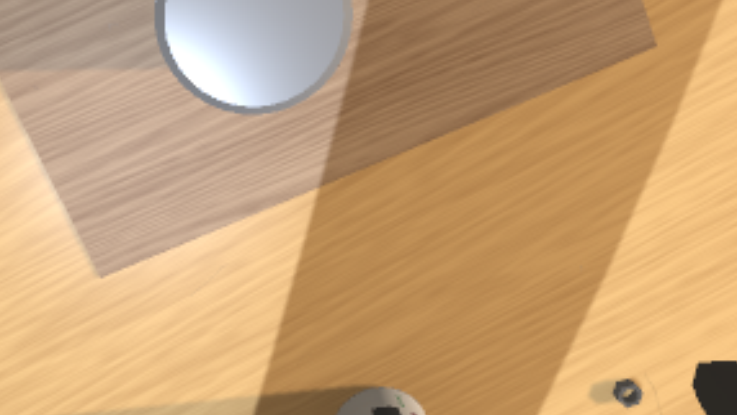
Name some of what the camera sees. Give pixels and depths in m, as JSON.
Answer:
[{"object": "nut", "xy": [632, 398], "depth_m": 0.521}, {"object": "can", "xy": [253, 14], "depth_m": 0.311}]

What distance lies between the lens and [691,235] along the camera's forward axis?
19.59 inches

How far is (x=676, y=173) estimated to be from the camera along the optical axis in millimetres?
484

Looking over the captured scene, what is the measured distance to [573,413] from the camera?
0.523 meters

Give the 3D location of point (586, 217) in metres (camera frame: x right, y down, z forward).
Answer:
(0.113, 0.004, 0.484)

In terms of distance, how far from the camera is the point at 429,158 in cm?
45.9

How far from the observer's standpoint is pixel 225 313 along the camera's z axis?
46.9 centimetres

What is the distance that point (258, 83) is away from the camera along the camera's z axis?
0.320 metres

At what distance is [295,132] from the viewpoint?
442mm

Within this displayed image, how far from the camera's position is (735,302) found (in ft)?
1.691
